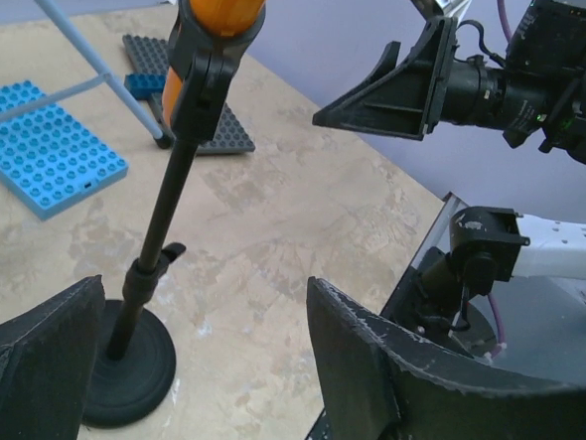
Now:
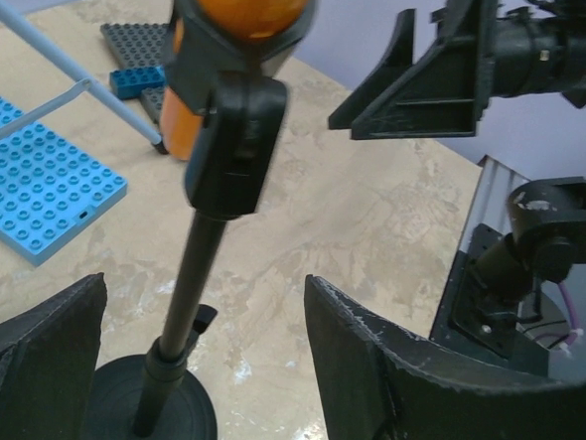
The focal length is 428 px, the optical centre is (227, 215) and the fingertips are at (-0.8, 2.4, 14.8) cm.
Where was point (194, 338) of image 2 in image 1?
[164, 263]
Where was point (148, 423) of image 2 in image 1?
[120, 344]
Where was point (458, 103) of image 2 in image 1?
[411, 112]
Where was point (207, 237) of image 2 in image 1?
[180, 162]
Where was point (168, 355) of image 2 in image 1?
[144, 268]
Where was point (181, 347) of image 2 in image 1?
[154, 264]
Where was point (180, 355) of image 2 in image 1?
[153, 270]
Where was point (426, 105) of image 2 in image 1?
[387, 109]
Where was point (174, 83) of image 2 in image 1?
[173, 62]
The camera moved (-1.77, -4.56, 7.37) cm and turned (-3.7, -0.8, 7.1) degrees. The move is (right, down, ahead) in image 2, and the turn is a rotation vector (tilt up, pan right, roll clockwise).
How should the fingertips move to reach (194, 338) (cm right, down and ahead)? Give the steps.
In image 1: (164, 263)
Lens distortion: small
With the camera's turn undone = (164, 263) rotated by (3.7, 0.8, -7.1) degrees = (175, 242)
Disparity in y = 242 - 338 = -96 px
Pixels from centre = 242 - 215 = 27 px
Depth = (focal length × move down - pixels from centre × move ahead) / disparity = (428 × (-4.56) - 27 × 7.37) / (-96) = (-1951.68 - 198.99) / (-96) = -2150.67 / (-96) = 22.4 cm
Right of the camera = (x - centre x) × depth / focal length = (194 - 227) × 22.4 / 428 = -1.7 cm
Down from the camera = (y - centre y) × depth / focal length = (338 - 215) × 22.4 / 428 = 6.4 cm
Offset = (right, down, depth) - fingertips = (-1.7, 6.4, 22.4) - (-0.8, 2.4, 14.8) = (-0.9, 4.0, 7.6) cm
Between the fingers? no
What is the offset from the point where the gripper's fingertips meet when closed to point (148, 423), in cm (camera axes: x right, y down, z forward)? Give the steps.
In image 1: (120, 344)
Lens distortion: small
With the camera's turn undone = (120, 344) rotated by (3.7, 0.8, -7.1) degrees = (143, 326)
Disparity in y = 326 - 423 = -97 px
Pixels from centre = 326 - 215 = 111 px
Depth = (focal length × move down - pixels from centre × move ahead) / disparity = (428 × (-4.56) - 111 × 7.37) / (-97) = (-1951.68 - 818.07) / (-97) = -2769.75 / (-97) = 28.6 cm
Right of the camera = (x - centre x) × depth / focal length = (148 - 227) × 28.6 / 428 = -5.3 cm
Down from the camera = (y - centre y) × depth / focal length = (423 - 215) × 28.6 / 428 = 13.9 cm
Offset = (right, down, depth) - fingertips = (-5.3, 13.9, 28.6) - (-0.8, 2.4, 14.8) = (-4.5, 11.5, 13.8) cm
Between the fingers? no
